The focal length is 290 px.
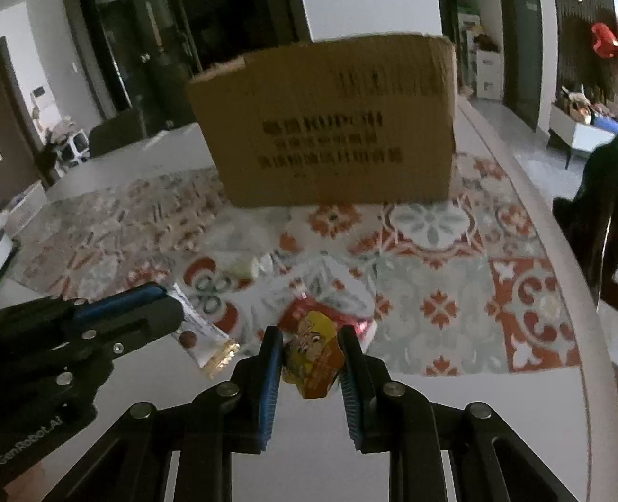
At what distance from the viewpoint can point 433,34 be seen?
0.937 m

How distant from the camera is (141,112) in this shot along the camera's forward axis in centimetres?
75.5

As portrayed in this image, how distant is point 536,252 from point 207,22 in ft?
5.852

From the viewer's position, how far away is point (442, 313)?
180 mm

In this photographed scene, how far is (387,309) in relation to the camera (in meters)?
0.193

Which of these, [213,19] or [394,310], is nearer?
[394,310]

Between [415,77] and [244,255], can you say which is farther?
[244,255]

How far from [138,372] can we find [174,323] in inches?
4.67

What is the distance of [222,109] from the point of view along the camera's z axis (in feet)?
0.759

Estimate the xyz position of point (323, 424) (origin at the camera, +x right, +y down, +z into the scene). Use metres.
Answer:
(0.008, 0.098, 0.144)

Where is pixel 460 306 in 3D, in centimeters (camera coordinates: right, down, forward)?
(10.5, 3.8, 18.0)

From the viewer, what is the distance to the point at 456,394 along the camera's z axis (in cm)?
13.9

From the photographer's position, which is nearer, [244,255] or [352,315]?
[352,315]

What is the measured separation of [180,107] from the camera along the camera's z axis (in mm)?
1580

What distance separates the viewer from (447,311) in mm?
180

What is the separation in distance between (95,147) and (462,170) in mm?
1188

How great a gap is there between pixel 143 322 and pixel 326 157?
202 mm
